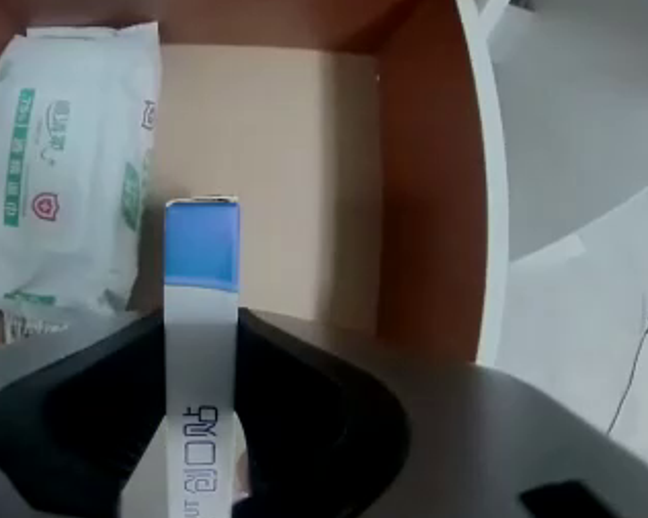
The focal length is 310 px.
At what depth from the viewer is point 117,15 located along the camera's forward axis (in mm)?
110

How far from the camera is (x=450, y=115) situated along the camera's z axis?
0.142 m

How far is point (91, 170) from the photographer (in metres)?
0.120

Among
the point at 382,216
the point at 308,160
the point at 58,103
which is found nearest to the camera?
the point at 58,103

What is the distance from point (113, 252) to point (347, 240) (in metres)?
0.144

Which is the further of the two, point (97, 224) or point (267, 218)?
point (267, 218)

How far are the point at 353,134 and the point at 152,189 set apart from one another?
0.136 meters

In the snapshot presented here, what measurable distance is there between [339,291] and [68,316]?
0.561ft

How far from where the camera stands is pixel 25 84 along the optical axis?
9.2 cm

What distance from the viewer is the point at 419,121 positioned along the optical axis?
0.543ft

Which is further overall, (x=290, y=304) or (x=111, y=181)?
(x=290, y=304)

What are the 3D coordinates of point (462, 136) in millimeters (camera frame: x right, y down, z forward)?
(65, -51, 137)

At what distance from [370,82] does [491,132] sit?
0.338 ft

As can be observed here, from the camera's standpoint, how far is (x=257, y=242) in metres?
0.197

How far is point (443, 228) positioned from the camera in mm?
160

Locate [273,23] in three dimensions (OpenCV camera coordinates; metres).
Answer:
(-0.021, -0.134, 0.145)

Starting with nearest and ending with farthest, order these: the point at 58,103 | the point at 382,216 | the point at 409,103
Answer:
1. the point at 58,103
2. the point at 409,103
3. the point at 382,216

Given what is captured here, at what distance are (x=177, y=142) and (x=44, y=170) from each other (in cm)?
8.3

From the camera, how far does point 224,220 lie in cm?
9.5

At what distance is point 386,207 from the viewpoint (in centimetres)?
21.2

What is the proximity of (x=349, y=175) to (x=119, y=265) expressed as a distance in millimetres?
152

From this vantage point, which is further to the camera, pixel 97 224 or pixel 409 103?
pixel 409 103

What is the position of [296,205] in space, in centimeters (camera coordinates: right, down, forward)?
(-1.7, -3.3, 19.9)
